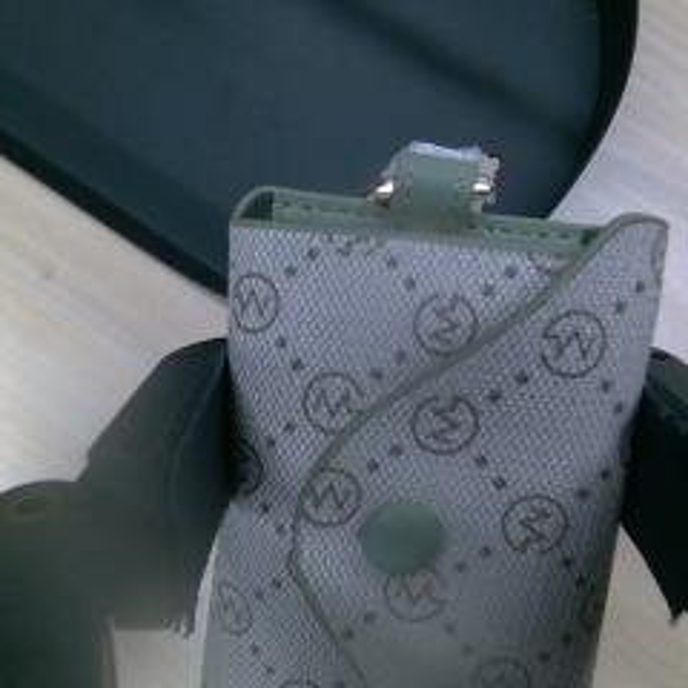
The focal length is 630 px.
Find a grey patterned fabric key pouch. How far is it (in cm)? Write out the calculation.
Location: (442, 322)
Opposite edges: (235, 411), (627, 436)
Apparent size = sqrt((627 - 235)**2 + (436 - 411)**2) = 393 px
Actual size ~ 5.3 cm
Depth = focal length * actual size / apparent size = 630 * 5.3 / 393 = 8.5 cm
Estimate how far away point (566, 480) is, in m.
0.079
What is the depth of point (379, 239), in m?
0.079
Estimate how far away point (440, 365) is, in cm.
7.8
